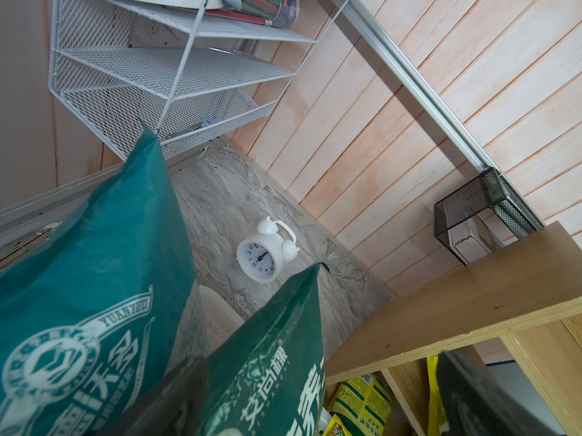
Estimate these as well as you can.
For the fingers to line up with the white alarm clock, the hand should shift 3.8 in left.
Right now, the teal-and-orange fertilizer bag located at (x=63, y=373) is 3.4 in from the gripper tips.
The approach depth from the fingertips to the white alarm clock is about 11.5 in.
